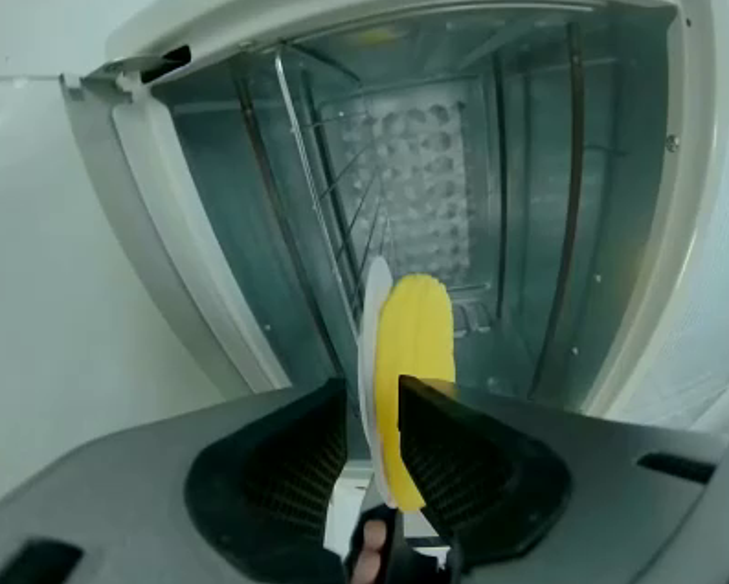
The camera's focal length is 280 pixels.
1. Checking: how far is point (204, 46) from my camera right now? I need it in inches. Roughly is fine.
around 2 in
2. Checking: how far is point (202, 199) from my camera right now? I need it in inches. Roughly is fine.
around 4 in
3. Checking: how far is point (485, 171) from my camera right now? I need it in inches. Roughly is fine.
around 12 in
4. Checking: how far is point (366, 140) from my camera right now? I need it in inches. Roughly is fine.
around 12 in
5. Checking: how far is point (594, 327) from my camera right now? I need it in inches. Roughly is fine.
around 6 in
6. Checking: how far is point (399, 85) from my camera right now? I need it in inches. Roughly is fine.
around 10 in
7. What depth would a depth sensor at the camera report for point (180, 465)? I need it in inches. Roughly is fine.
around 2 in
